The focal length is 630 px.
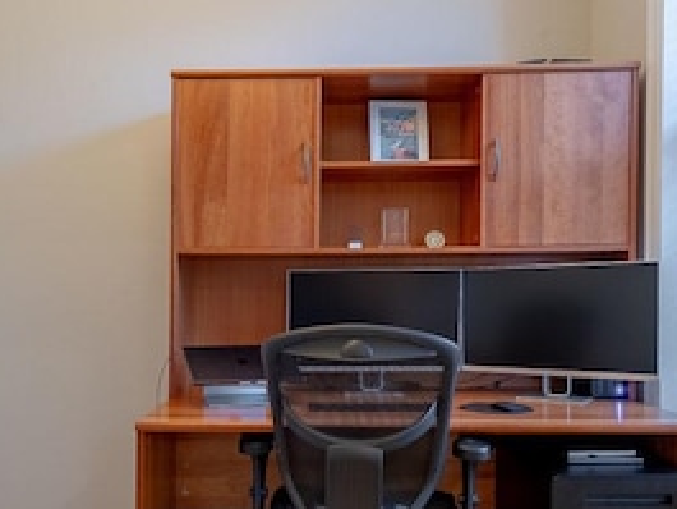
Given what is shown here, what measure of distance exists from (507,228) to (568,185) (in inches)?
9.9

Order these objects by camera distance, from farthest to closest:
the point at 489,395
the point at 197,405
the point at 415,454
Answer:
1. the point at 489,395
2. the point at 197,405
3. the point at 415,454

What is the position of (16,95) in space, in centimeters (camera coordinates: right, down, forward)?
(-132, -63, 254)

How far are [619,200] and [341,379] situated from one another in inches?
50.3

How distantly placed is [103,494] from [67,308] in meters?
0.78

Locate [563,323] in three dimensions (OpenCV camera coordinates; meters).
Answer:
(0.72, 0.25, 2.14)

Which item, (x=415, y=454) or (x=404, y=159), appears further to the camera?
(x=404, y=159)

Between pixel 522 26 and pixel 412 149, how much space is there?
2.47 ft

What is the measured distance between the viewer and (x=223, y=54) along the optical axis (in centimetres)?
266

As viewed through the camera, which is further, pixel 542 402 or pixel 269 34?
pixel 269 34

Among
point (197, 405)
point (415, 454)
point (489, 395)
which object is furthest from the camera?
point (489, 395)

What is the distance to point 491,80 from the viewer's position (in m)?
2.34

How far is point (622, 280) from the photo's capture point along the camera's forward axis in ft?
6.73

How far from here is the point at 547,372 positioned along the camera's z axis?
2.13 metres

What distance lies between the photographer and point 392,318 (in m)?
2.30

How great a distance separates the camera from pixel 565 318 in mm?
2138

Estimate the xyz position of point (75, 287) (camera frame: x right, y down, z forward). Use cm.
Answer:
(-109, 15, 247)

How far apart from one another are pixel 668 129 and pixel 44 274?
2.31m

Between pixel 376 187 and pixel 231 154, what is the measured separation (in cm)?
62

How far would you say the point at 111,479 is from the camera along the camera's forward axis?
7.80 ft

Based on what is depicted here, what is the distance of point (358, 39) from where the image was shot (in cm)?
272

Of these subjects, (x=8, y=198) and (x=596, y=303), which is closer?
(x=596, y=303)

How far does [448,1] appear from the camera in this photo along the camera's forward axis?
2.77 m
